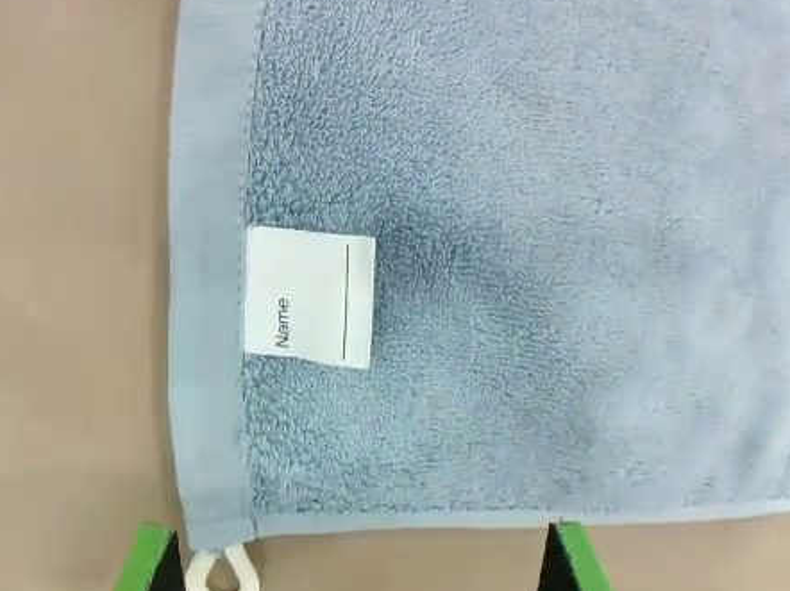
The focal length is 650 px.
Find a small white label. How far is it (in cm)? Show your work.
Location: (308, 306)
Edges: (246, 292), (372, 302)
Size in pixels = sqrt((372 - 246)^2 + (302 - 292)^2) = 126 px
Real size ≈ 3.1 cm
Depth = focal length * real size / size in pixels = 650 * 3.1 / 126 = 16.0 cm
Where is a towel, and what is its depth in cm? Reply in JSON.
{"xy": [617, 152], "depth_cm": 15.0}
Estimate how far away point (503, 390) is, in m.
0.172
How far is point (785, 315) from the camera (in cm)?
17.3
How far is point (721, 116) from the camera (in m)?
0.148
